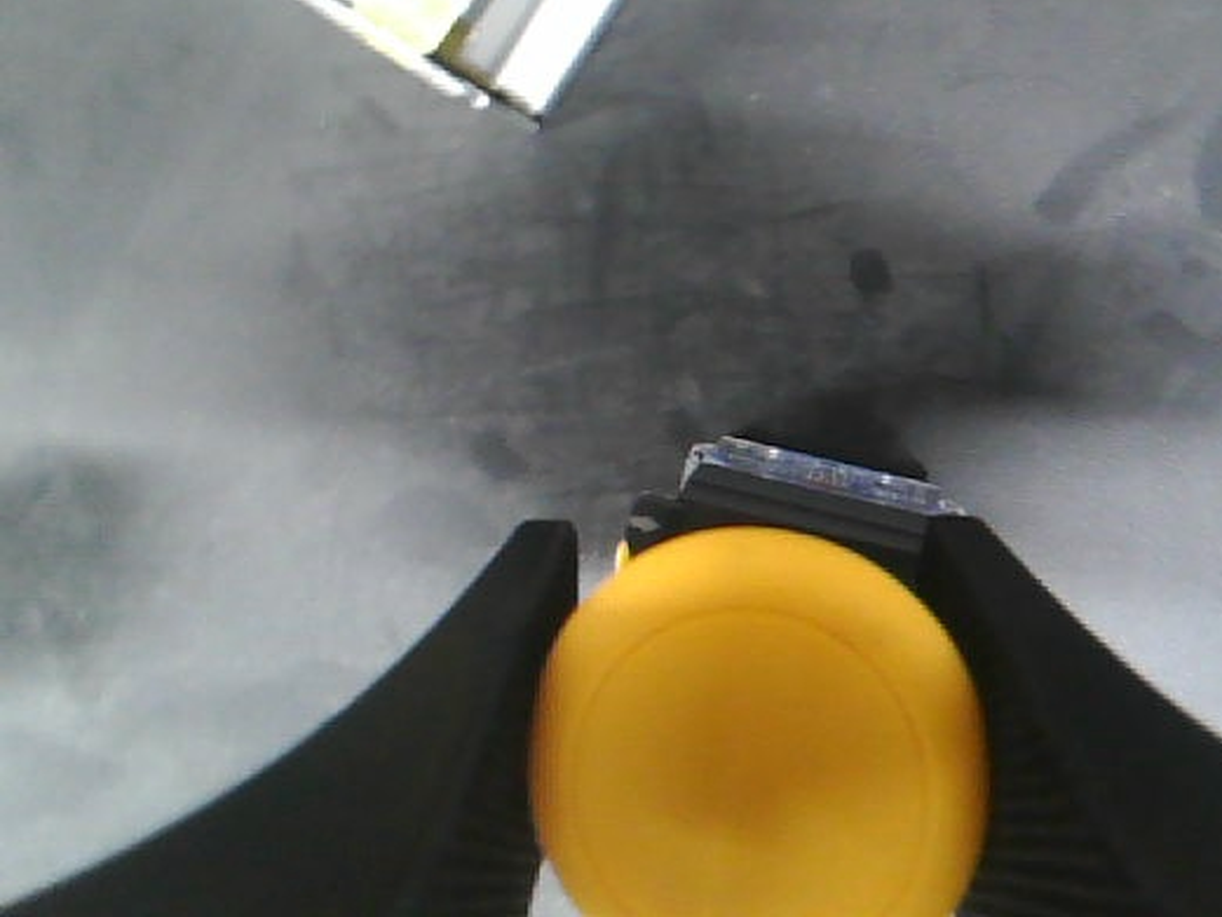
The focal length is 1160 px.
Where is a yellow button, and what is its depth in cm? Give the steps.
Location: (758, 746)
Endpoints: (538, 722), (981, 722)
Size in the image = 981 − 538 = 443 px
True size ≈ 3.5 cm
Depth = focal length × true size / size in the image = 1160 × 3.5 / 443 = 9.2 cm
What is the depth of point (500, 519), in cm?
17.2
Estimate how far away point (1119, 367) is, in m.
0.169
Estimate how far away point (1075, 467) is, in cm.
16.9
